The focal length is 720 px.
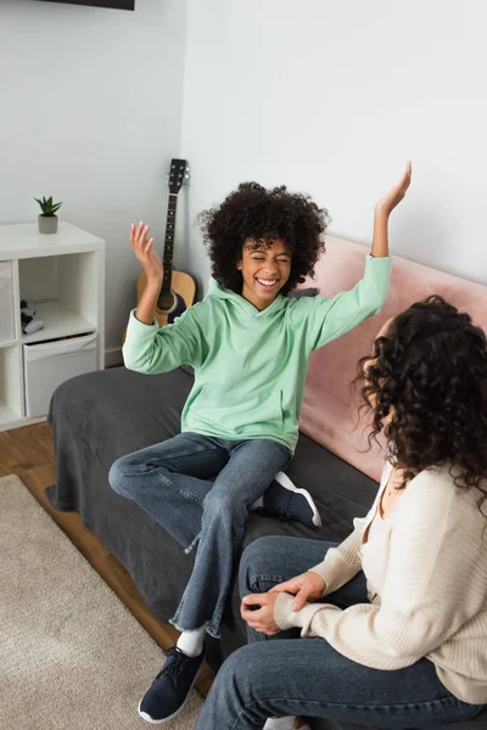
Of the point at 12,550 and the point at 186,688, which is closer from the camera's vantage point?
the point at 186,688

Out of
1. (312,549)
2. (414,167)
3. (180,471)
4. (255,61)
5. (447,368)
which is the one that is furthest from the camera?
(255,61)

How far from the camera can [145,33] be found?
2.81m

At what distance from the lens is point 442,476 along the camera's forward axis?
44.1 inches

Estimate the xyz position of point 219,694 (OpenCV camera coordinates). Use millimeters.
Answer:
(-41, 564, 1234)

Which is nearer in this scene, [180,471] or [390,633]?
[390,633]

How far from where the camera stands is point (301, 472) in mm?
1896

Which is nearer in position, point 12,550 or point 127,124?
point 12,550

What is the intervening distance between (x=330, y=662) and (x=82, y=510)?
3.72ft

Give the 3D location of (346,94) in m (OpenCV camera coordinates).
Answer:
(0.33, -0.87, 2.31)

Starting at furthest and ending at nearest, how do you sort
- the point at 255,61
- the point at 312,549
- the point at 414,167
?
the point at 255,61 > the point at 414,167 > the point at 312,549

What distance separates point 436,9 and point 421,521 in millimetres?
1528

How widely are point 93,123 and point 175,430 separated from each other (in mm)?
1439

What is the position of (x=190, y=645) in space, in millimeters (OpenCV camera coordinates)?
(-119, 630, 1619)

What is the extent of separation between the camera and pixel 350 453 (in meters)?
1.99

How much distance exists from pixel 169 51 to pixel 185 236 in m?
0.75

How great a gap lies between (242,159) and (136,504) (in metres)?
1.53

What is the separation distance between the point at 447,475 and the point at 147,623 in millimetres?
1064

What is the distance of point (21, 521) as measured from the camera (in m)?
2.18

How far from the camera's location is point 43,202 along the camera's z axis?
268 centimetres

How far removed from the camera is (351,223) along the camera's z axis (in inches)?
93.7

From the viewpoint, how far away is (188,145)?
3.07 metres

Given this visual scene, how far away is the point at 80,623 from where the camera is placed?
184 centimetres
